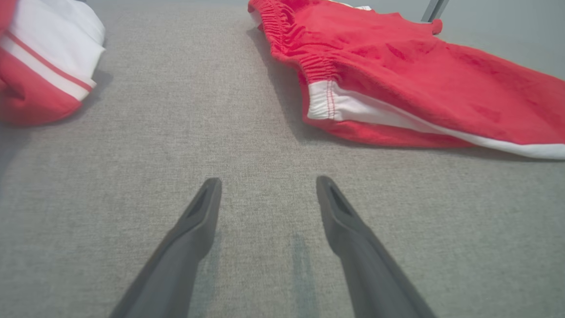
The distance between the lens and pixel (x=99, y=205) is 12.1 cm.
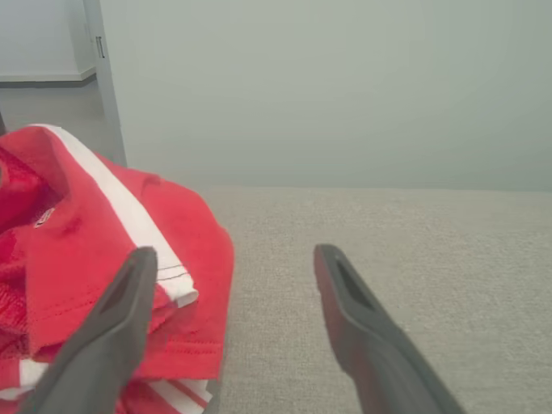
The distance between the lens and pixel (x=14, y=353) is 18.5 cm.
